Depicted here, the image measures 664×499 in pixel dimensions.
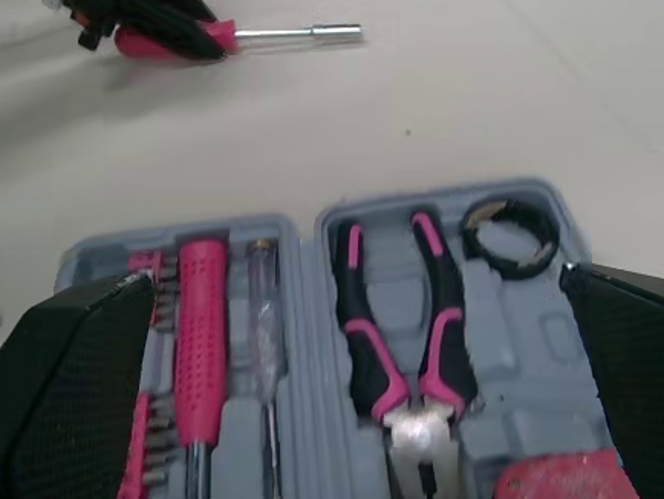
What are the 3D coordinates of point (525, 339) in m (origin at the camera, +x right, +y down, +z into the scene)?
(0.085, 0.039, 0.271)

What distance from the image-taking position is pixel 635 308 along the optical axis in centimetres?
8.4

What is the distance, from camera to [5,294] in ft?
1.050

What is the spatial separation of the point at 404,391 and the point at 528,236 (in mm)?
108

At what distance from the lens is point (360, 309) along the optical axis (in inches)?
10.78

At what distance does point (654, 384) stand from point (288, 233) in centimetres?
23.8

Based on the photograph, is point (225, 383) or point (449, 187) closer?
point (225, 383)

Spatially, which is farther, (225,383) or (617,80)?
(617,80)

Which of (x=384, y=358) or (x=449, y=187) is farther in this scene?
(x=449, y=187)

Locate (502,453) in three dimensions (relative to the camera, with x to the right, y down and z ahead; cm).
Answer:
(6.6, 7.9, 23.8)

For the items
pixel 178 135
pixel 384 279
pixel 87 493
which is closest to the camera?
pixel 87 493

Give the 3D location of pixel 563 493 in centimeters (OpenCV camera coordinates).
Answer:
(8.3, 8.8, 22.2)

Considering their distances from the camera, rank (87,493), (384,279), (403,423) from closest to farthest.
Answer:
(87,493), (403,423), (384,279)

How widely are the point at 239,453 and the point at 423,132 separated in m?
0.229

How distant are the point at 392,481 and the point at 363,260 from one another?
0.107m

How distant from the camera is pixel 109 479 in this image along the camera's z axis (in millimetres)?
78

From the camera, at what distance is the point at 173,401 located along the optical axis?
0.255m

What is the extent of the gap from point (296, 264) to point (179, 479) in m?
0.111

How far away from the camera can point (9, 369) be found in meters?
0.063

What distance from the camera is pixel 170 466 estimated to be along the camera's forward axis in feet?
0.797

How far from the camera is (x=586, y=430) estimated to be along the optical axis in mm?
241

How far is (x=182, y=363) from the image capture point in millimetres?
264

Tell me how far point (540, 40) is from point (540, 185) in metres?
0.170
